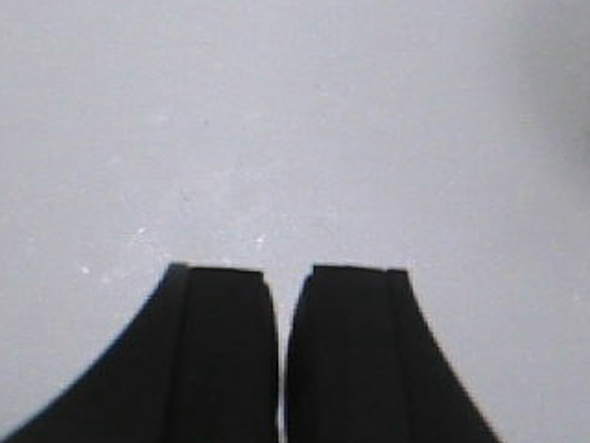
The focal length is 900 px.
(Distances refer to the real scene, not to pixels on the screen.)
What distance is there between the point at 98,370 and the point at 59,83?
37.4 centimetres

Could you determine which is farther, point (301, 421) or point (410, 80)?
point (410, 80)

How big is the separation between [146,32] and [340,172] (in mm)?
138

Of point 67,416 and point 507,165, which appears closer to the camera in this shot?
point 67,416

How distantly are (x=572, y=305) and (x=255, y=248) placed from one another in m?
0.131

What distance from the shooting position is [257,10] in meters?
0.478

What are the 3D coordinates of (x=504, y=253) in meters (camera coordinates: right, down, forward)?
(0.088, 0.013, 0.387)

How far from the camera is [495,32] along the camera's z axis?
1.554ft

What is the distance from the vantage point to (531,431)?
13.42 inches

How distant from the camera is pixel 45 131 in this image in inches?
16.64

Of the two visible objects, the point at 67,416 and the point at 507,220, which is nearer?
the point at 67,416

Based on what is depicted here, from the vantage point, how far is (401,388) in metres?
0.092

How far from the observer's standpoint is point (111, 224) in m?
0.390

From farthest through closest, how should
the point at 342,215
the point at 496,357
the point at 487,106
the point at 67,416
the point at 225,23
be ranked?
the point at 225,23
the point at 487,106
the point at 342,215
the point at 496,357
the point at 67,416

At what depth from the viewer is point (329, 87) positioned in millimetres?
440

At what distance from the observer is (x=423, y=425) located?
0.086 meters

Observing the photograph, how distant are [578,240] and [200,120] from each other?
0.584ft

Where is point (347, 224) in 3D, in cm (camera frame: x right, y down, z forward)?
(2.3, 0.1, 39.1)

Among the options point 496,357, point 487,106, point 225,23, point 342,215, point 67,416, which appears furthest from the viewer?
point 225,23

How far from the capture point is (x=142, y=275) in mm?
375

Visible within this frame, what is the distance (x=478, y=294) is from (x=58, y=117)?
0.211 metres

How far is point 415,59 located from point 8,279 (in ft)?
0.733

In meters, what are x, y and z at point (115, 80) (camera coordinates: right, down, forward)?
(-0.089, -0.070, 0.443)
